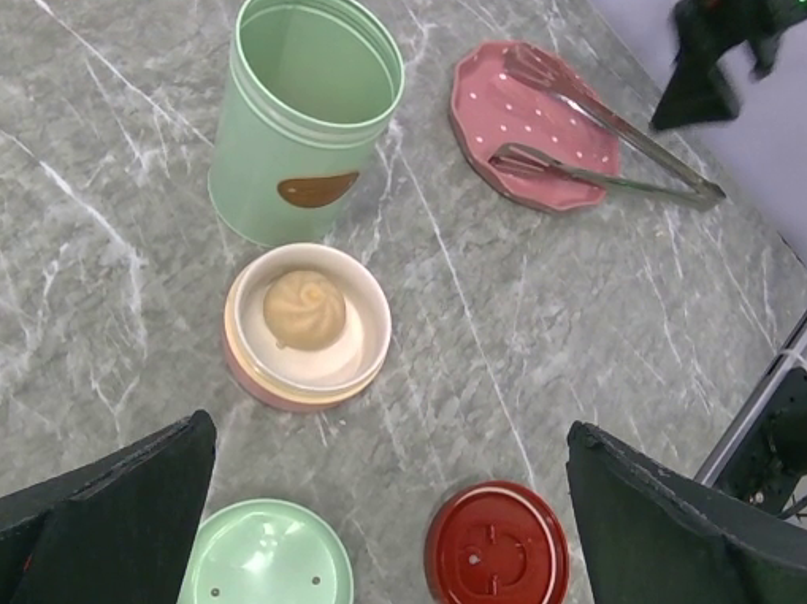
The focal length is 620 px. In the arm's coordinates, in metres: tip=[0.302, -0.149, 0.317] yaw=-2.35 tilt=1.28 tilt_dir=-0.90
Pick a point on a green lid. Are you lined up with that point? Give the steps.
Green lid: pixel (265, 595)
Going straight down, the gripper lands at: (240, 538)
Error right in the image: about 0.020 m
Error up in the image: about -0.033 m
Image right, in the arm's axes = (cos(yaw), sin(yaw)) = (cos(-2.35), sin(-2.35)) = (-0.703, -0.711)
Image up, in the arm's axes = (-sin(yaw), cos(yaw)) = (0.711, -0.703)
Move = error right * image right + error up * image up = 0.020 * (-0.703, -0.711) + (-0.033) * (0.711, -0.703) = (-0.038, 0.009) m
Goal = tip + move = (0.302, -0.149) + (-0.038, 0.009) = (0.264, -0.140) m
Distance to move = sqrt((-0.038)^2 + 0.009^2) = 0.039 m
Lined up (within 0.02 m)? 0.039 >= 0.02, so no
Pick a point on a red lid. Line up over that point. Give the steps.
Red lid: pixel (498, 577)
Going straight down, the gripper lands at: (240, 538)
Error right in the image: about 0.196 m
Error up in the image: about -0.019 m
Image right, in the arm's axes = (cos(yaw), sin(yaw)) = (cos(-2.35), sin(-2.35)) = (-0.703, -0.711)
Image up, in the arm's axes = (-sin(yaw), cos(yaw)) = (0.711, -0.703)
Move = error right * image right + error up * image up = 0.196 * (-0.703, -0.711) + (-0.019) * (0.711, -0.703) = (-0.151, -0.126) m
Goal = tip + move = (0.302, -0.149) + (-0.151, -0.126) = (0.151, -0.275) m
Distance to move = sqrt((-0.151)^2 + (-0.126)^2) = 0.197 m
Lined up before the move (within 0.02 m)? 0.197 >= 0.02, so no
